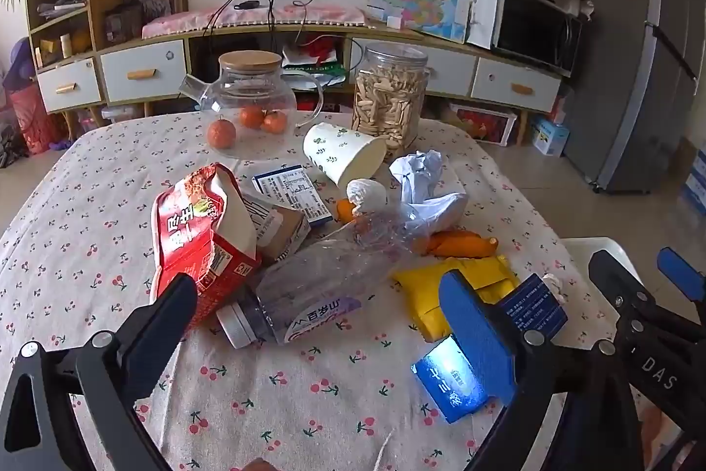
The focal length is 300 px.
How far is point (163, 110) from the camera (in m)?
1.04
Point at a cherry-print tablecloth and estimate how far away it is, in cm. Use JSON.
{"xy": [79, 240], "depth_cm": 26.3}
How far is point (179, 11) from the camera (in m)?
1.00
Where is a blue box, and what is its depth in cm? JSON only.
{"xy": [452, 386], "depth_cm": 15.5}
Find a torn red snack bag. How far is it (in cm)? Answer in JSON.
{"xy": [196, 240], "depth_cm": 19.2}
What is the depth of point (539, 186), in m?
0.95
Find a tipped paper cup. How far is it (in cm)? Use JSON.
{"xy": [338, 152], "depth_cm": 33.9}
